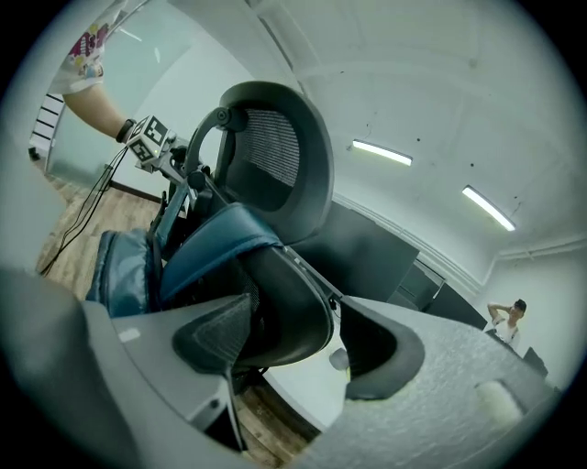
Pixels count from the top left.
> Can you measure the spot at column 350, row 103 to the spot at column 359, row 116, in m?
0.29
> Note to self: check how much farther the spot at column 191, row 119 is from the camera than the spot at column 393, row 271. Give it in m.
0.89
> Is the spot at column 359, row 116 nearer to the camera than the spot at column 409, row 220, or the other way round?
spot at column 359, row 116
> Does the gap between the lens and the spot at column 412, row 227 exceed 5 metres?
no
